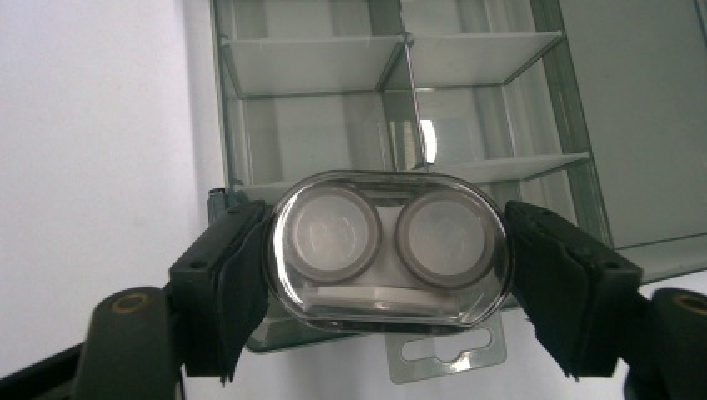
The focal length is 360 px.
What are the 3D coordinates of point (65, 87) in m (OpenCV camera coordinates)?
(-0.117, -0.046, 0.146)

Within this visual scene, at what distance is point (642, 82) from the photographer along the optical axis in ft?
0.607

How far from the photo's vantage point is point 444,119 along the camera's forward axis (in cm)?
17.2

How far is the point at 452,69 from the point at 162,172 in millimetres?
129

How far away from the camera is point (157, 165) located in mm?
148

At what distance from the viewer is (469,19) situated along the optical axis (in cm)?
18.1

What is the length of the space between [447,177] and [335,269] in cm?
3.4

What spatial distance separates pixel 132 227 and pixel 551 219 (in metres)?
0.146

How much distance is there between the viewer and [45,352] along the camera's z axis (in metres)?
0.132

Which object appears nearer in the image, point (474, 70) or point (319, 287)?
point (319, 287)

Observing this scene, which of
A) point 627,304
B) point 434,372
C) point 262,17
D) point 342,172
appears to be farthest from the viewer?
point 262,17

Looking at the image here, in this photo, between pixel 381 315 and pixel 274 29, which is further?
pixel 274 29

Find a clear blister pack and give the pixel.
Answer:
(389, 249)

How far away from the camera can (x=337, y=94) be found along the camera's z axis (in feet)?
0.537

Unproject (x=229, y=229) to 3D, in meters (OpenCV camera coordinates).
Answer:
(-0.026, 0.006, 0.078)

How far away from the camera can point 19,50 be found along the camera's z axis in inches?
5.72

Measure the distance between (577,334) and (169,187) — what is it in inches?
5.71

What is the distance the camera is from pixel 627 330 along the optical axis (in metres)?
0.064
